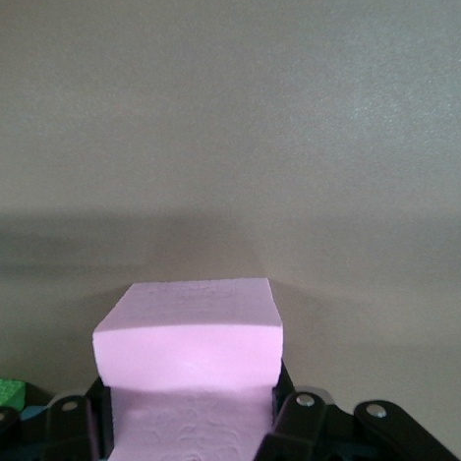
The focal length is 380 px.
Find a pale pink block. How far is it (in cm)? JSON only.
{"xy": [210, 335], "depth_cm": 12.0}
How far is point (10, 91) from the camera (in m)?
0.168
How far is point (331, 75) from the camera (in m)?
0.162
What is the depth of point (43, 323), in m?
0.185
